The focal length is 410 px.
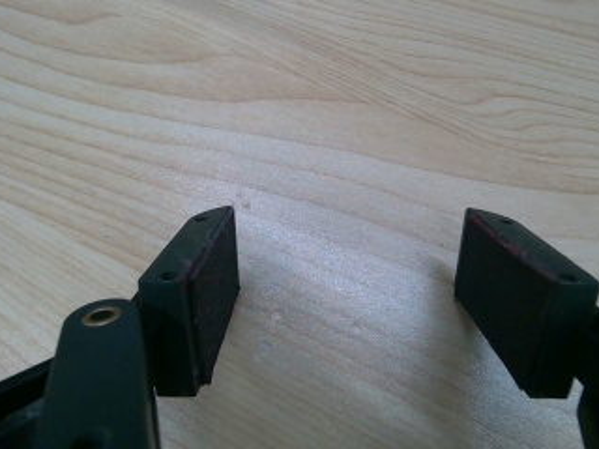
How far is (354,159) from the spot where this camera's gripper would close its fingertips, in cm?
3.4

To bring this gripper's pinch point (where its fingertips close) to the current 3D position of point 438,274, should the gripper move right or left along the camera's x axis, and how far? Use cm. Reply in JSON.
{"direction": "right", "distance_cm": 2.6}

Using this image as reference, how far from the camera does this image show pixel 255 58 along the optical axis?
0.156m

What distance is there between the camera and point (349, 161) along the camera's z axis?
13.1cm

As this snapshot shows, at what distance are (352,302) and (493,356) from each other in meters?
0.038

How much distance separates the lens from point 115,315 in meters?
0.065

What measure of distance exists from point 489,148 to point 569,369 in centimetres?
8.3

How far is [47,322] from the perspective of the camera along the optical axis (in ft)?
0.360

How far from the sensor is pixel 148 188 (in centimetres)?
13.0

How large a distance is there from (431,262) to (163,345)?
7.6 cm

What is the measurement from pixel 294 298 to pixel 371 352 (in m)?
0.024

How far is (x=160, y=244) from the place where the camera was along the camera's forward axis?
120mm

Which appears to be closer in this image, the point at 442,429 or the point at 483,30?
the point at 442,429

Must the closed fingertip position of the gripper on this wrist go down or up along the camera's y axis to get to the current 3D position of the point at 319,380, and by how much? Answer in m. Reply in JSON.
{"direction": "down", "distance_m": 0.032}

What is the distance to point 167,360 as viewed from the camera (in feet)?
0.228

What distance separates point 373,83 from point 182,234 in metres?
0.099

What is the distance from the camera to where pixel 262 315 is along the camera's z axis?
4.27 inches

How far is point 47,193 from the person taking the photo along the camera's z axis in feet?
0.426

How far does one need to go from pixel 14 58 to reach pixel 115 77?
0.044 metres

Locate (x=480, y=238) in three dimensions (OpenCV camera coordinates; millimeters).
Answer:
(38, 3, 84)

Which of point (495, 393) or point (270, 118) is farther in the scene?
point (270, 118)

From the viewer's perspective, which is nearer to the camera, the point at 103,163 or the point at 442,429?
the point at 442,429

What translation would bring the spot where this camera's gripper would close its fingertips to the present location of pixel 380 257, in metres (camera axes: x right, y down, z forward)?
(0.010, 0.003, 0.003)

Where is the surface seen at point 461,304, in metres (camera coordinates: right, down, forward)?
(0.044, 0.021, 0.108)

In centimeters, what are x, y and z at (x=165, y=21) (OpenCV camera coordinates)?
(-5.5, -8.4, 16.9)
